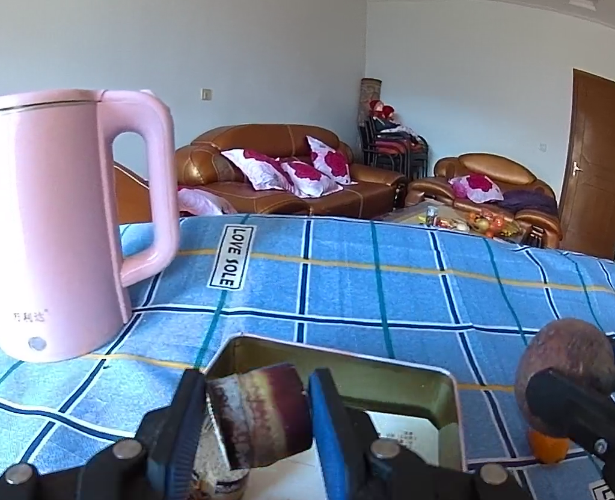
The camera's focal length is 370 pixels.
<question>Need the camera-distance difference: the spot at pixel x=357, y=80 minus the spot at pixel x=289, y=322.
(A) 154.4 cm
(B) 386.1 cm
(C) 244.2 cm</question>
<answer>(B)</answer>
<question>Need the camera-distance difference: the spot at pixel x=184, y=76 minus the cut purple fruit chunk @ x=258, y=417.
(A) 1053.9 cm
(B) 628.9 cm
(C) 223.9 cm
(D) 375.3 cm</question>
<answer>(C)</answer>
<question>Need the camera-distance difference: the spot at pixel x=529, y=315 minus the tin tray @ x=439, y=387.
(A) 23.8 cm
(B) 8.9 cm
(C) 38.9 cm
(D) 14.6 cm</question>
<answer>(D)</answer>
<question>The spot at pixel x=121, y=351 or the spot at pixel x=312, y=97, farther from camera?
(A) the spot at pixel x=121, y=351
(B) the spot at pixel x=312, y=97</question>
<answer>(B)</answer>
